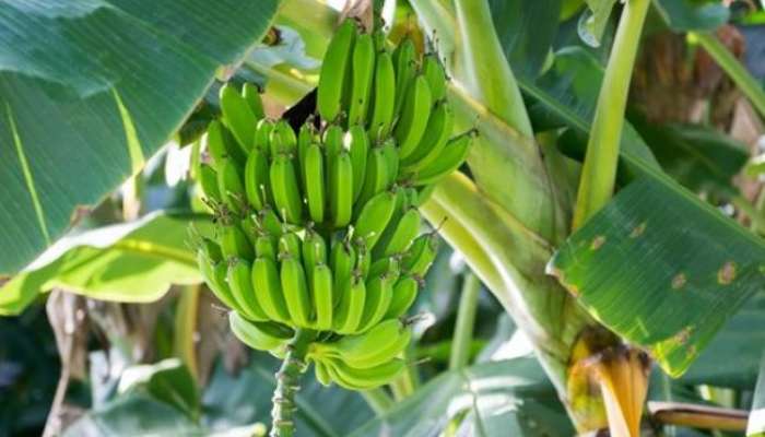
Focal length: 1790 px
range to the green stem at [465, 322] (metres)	4.0
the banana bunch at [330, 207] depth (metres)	2.6
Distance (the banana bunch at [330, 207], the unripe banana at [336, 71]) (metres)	0.2
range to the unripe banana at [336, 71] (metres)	2.7
